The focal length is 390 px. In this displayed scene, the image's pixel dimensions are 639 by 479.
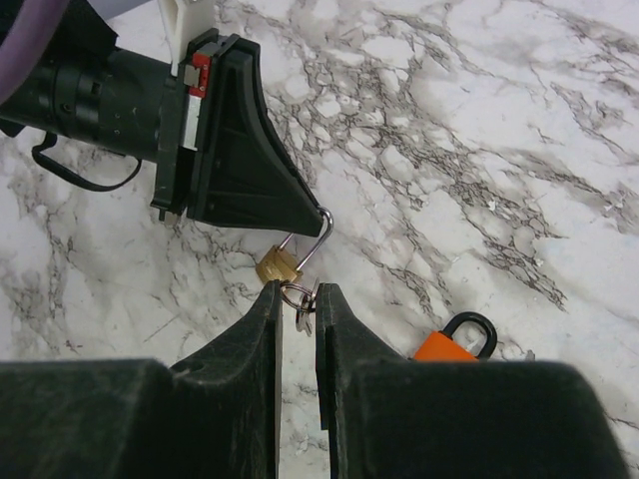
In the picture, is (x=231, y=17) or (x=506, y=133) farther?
(x=231, y=17)

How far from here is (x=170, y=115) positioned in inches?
7.54

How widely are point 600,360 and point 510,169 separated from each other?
15.6 centimetres

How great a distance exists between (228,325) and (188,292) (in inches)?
1.68

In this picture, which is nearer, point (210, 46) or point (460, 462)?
point (460, 462)

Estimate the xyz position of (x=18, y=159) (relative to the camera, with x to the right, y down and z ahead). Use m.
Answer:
(-0.294, -0.080, 0.376)

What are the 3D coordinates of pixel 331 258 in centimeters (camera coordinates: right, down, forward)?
(0.8, 1.3, 29.9)

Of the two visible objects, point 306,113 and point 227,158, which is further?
point 306,113

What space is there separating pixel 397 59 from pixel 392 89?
4.2 cm

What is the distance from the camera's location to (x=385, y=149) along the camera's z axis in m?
0.342

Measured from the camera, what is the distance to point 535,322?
26.4 centimetres

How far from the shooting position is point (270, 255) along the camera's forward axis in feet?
0.967

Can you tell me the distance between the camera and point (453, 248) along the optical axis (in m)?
0.294

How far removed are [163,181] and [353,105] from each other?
0.218 meters

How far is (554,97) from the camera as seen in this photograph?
353mm

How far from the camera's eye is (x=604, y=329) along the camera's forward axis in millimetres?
258

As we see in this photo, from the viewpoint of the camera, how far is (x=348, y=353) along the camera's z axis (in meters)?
0.082

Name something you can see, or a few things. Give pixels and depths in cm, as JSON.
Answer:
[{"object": "small brass padlock", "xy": [278, 265], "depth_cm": 29.0}]
